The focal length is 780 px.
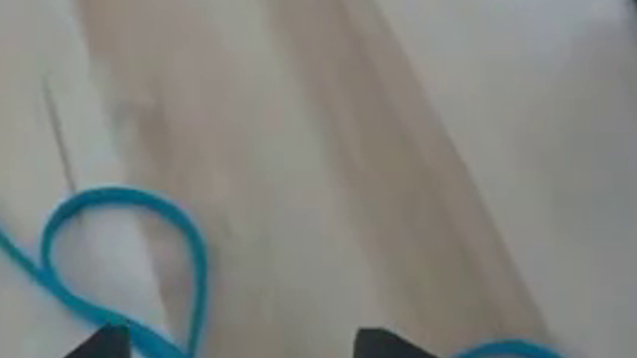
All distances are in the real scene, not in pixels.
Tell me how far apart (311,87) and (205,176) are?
3.4 cm

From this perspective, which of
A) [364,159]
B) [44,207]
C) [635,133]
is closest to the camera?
[44,207]

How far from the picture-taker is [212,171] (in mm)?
168

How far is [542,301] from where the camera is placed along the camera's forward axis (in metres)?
0.175

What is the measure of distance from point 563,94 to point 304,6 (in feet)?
0.215

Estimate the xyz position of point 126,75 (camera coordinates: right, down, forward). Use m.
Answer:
(-0.043, -0.023, 0.172)

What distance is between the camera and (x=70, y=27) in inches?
6.85

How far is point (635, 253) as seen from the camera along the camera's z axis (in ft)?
0.612

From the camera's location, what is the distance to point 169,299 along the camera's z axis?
0.503 ft

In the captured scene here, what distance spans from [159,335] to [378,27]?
0.093 meters

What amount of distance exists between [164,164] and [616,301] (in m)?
0.102

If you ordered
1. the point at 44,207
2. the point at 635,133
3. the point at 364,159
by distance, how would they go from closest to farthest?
the point at 44,207, the point at 364,159, the point at 635,133

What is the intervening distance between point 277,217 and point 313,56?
42 millimetres

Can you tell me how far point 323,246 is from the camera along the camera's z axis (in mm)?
167

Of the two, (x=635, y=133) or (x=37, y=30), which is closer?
(x=37, y=30)

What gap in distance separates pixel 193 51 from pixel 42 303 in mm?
68

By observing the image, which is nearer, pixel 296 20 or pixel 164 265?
pixel 164 265

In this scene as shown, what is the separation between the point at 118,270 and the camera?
15.3 cm

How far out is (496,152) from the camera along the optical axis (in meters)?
0.188

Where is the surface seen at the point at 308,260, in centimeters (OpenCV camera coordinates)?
(-0.3, 1.7, 16.5)

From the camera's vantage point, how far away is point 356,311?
0.163 metres

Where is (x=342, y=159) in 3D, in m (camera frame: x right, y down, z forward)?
(0.004, -0.004, 0.177)
